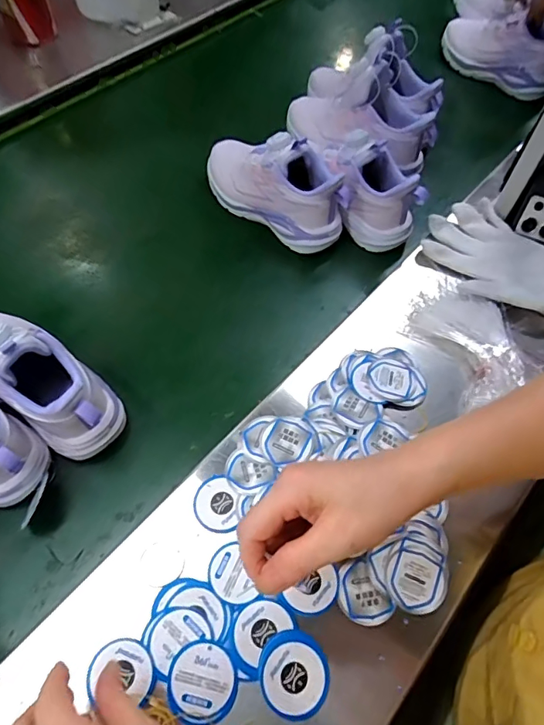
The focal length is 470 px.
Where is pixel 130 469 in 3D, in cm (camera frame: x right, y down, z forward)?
(-13.5, 10.4, 45.3)

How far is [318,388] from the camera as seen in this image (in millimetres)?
468

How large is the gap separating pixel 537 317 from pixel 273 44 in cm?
72.6

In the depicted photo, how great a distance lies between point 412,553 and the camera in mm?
379

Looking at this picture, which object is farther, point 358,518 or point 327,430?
point 327,430

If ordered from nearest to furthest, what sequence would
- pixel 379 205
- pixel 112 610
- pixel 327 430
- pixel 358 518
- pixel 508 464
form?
pixel 358 518
pixel 508 464
pixel 112 610
pixel 327 430
pixel 379 205

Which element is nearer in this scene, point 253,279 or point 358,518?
point 358,518

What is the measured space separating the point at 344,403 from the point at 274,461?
88mm

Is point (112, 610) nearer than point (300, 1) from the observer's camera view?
Yes

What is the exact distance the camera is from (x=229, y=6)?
0.95 metres

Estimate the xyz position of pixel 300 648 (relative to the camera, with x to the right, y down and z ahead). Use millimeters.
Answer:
(21, 213, 344)

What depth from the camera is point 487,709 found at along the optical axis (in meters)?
0.37

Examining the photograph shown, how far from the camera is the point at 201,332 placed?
1.738 feet

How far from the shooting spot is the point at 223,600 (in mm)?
362

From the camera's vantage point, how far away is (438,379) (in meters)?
0.49

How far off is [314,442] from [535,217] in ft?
1.27

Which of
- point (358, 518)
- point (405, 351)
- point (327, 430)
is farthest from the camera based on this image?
point (405, 351)

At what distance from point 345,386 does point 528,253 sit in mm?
291

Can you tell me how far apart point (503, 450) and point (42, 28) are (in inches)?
35.14

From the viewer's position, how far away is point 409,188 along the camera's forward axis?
534 mm

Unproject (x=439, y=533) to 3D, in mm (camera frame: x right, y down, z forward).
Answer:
(139, 143, 388)

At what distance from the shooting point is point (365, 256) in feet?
2.02

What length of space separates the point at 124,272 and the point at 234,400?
0.731 ft
